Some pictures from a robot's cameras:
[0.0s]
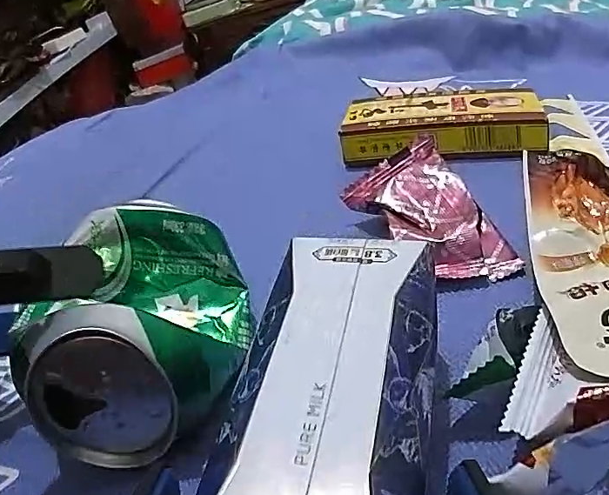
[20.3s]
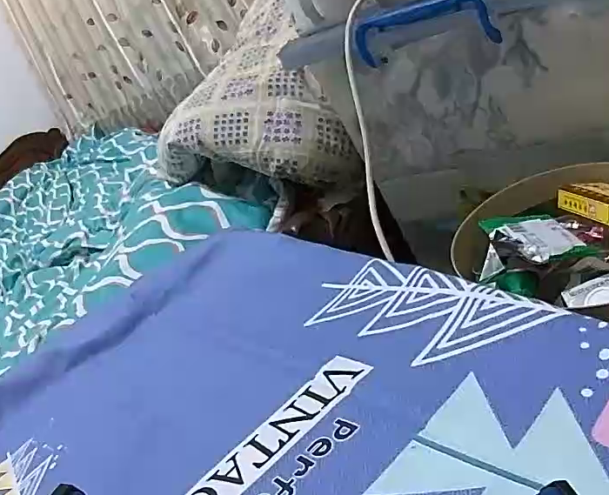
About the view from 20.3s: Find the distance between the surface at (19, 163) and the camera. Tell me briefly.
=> About 224 centimetres.
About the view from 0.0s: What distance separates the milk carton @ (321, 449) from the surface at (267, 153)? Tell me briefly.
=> I get 30 centimetres.
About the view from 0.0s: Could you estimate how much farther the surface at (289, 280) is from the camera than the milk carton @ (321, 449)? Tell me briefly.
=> by 4 centimetres
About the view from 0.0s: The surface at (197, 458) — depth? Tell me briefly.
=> Looks like 17 centimetres.
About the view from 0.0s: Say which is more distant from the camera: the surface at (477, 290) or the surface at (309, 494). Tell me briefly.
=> Farther: the surface at (477, 290)
